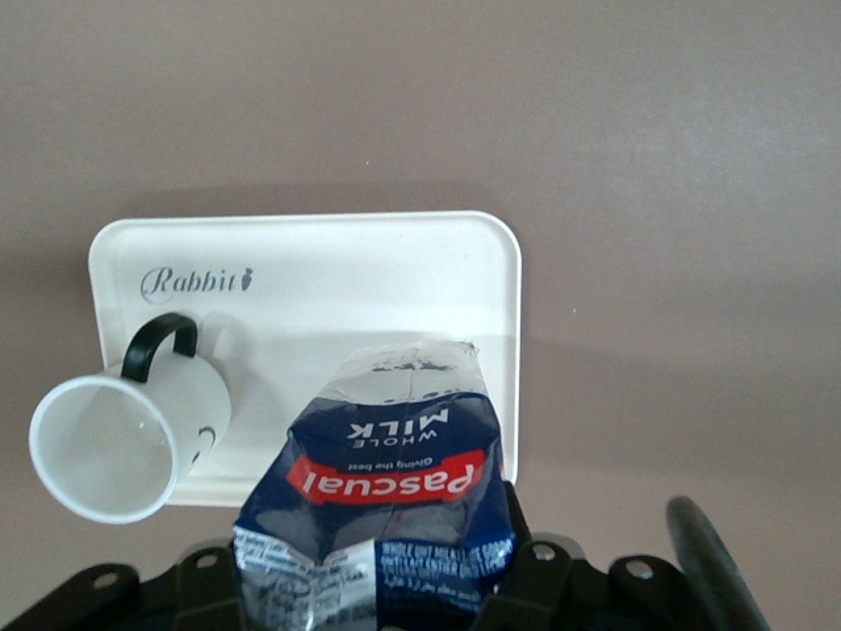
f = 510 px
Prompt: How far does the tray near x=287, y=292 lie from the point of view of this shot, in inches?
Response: 14.2

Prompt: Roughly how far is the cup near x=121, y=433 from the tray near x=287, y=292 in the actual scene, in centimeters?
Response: 15.8

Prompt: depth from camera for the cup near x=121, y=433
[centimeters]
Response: 36.4

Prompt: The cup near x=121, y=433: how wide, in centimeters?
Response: 8.0

